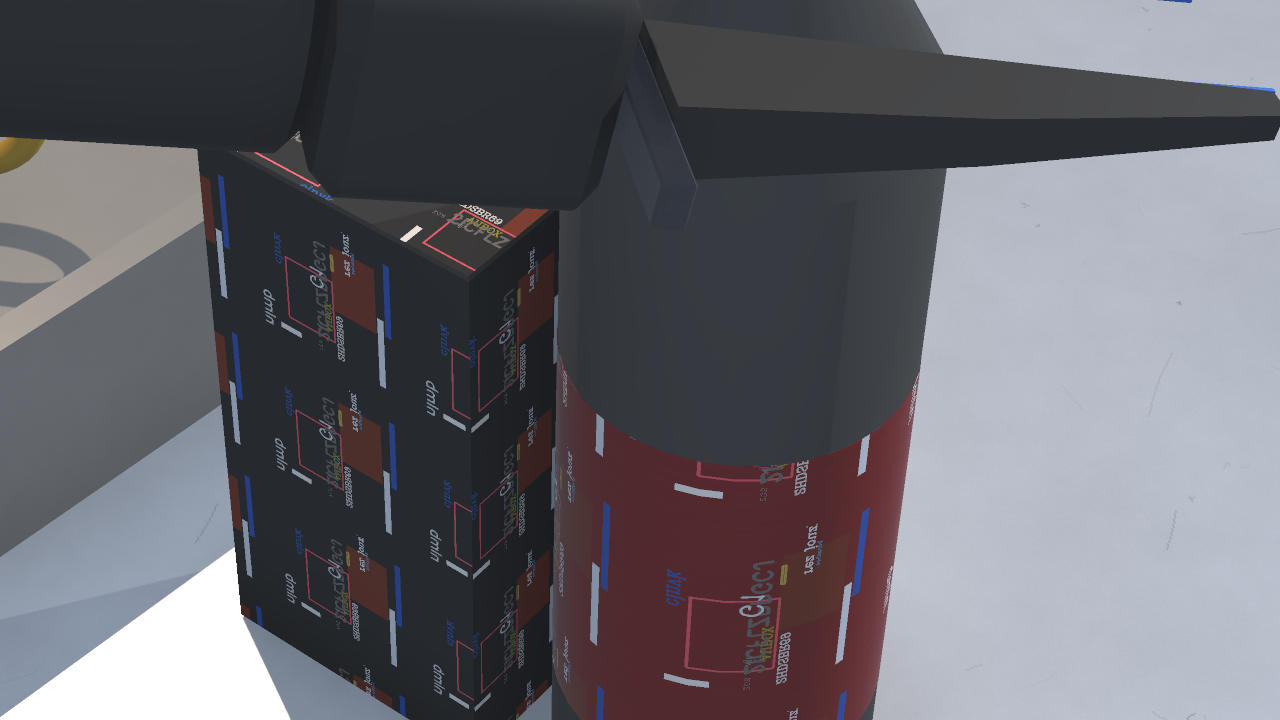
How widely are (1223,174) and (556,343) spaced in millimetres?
350

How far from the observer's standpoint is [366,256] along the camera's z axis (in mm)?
702

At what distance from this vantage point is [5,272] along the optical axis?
939 millimetres

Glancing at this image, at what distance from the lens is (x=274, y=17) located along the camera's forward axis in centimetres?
45.0

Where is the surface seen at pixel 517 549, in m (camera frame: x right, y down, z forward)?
(-0.032, 0.050, 0.767)

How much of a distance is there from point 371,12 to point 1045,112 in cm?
11.8

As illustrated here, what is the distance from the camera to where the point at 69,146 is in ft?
3.23

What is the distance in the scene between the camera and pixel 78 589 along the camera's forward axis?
33.31 inches

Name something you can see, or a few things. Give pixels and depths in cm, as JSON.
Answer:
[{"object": "box", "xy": [389, 431], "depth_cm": 73.8}]

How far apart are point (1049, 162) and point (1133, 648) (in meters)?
0.22

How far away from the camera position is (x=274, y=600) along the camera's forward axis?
2.701ft

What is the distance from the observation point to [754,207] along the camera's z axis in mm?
620

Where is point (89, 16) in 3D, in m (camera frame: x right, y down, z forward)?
(-0.083, -0.052, 0.442)

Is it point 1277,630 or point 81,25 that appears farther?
point 1277,630

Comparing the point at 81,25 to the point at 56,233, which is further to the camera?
the point at 56,233

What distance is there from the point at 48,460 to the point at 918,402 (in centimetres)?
26.7

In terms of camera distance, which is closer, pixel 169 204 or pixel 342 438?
pixel 342 438

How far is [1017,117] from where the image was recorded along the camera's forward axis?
0.48 metres
